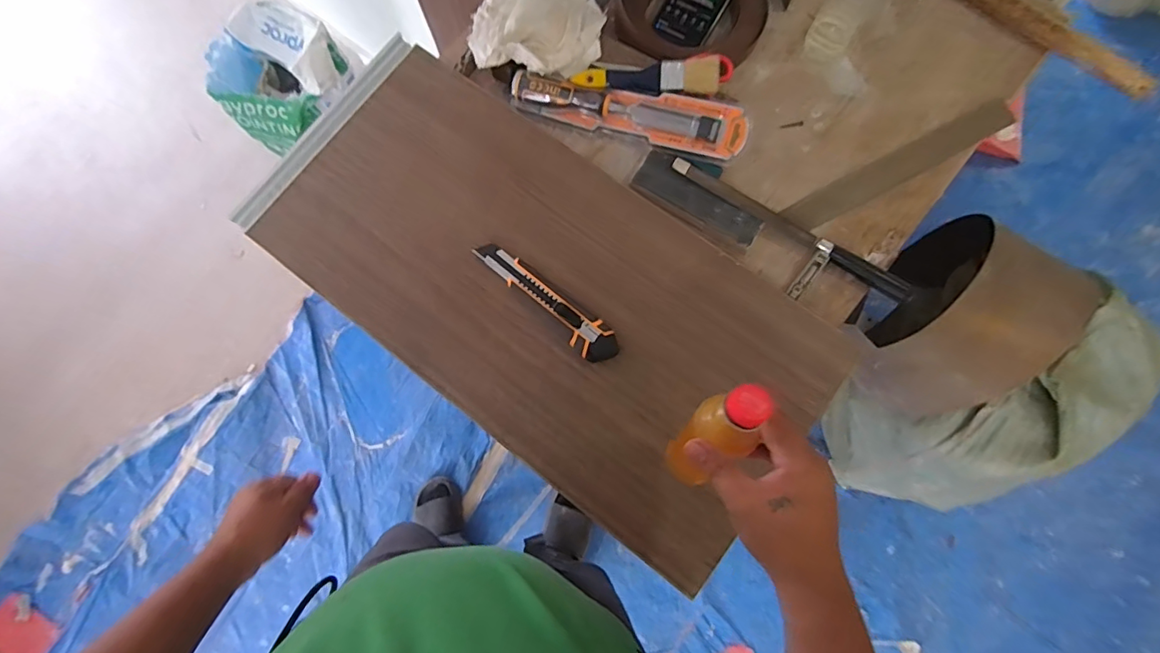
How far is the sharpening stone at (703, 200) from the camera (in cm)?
66.8
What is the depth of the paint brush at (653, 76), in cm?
66.8
